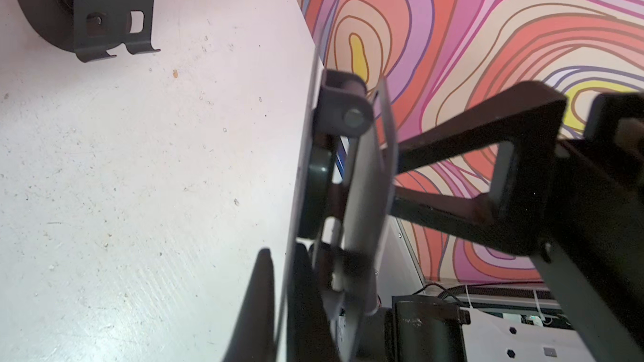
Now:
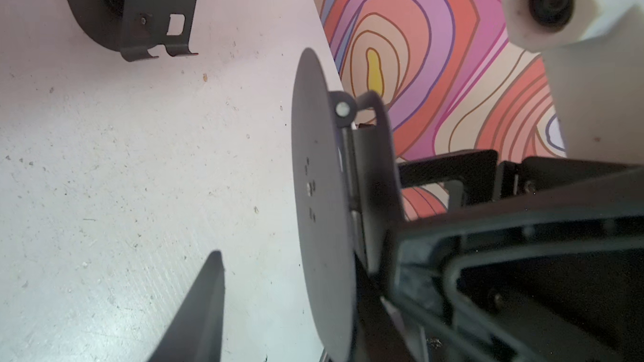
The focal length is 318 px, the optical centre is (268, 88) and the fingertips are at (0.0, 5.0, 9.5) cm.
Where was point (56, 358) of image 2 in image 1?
out of view
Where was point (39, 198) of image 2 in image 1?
out of view
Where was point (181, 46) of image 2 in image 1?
[142, 43]
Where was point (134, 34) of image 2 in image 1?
[90, 34]
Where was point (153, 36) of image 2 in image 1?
[111, 35]
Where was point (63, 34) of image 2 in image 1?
[17, 39]
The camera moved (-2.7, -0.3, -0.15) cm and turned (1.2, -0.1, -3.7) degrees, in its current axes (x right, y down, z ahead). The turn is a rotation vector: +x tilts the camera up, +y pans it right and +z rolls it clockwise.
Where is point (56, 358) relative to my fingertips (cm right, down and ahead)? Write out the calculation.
In image 1: out of view, so can't triangulate
Estimated depth ≈ 17.3 cm
Right of the camera ≈ -11.6 cm
Down from the camera ≈ 13.8 cm
Offset = (right, down, depth) - fingertips = (-11.6, 13.8, 17.3) - (0.0, 5.0, 9.5) = (-11.6, 8.8, 7.8) cm
Between the fingers? no
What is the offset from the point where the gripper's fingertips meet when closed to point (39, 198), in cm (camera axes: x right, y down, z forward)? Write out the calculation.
In image 1: out of view, so can't triangulate
Estimated depth ≈ 18.3 cm
Right of the camera ≈ -13.2 cm
Down from the camera ≈ 5.9 cm
Offset = (right, down, depth) - fingertips = (-13.2, 5.9, 18.3) - (0.0, 5.0, 9.5) = (-13.2, 0.9, 8.8) cm
Between the fingers? no
